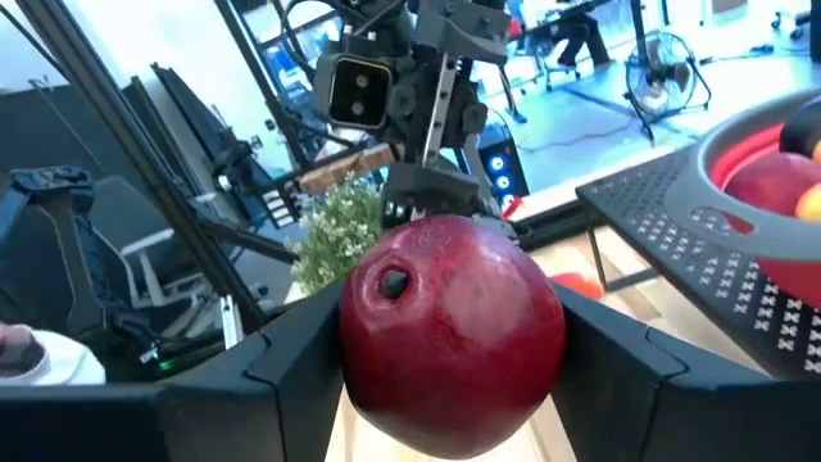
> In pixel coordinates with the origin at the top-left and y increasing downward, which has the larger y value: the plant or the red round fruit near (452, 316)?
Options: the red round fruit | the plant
the red round fruit
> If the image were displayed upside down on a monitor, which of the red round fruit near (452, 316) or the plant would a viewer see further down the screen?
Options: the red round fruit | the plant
the plant
